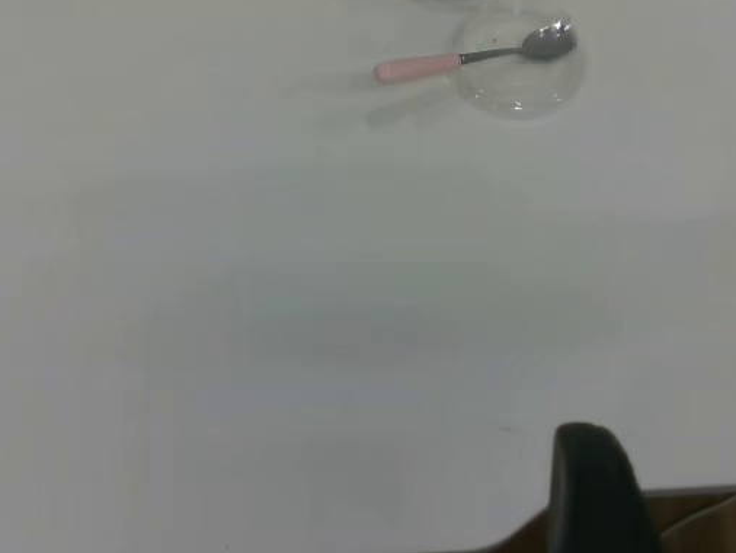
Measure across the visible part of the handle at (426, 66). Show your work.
Real span: about 5.7 cm
Edges: (374, 74), (460, 61)
Span in the image = sqrt((460 - 374)^2 + (74 - 61)^2) = 87 px
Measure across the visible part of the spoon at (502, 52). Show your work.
Real span: about 13.4 cm
Edges: (380, 82), (574, 35)
Span in the image = sqrt((574 - 380)^2 + (82 - 35)^2) = 200 px
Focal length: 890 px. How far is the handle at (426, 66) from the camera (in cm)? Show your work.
Depth = focal length * real span / span in the image = 890 * 5.7 / 87 = 58.3 cm
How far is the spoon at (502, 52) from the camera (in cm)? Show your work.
Depth = focal length * real span / span in the image = 890 * 13.4 / 200 = 59.6 cm
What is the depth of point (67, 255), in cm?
51.6
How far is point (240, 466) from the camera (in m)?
0.47
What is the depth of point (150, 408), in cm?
47.9
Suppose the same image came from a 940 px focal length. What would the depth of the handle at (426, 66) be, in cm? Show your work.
Depth = focal length * real span / span in the image = 940 * 5.7 / 87 = 61.6 cm
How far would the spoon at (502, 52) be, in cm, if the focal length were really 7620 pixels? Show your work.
Depth = focal length * real span / span in the image = 7620 * 13.4 / 200 = 510.5 cm
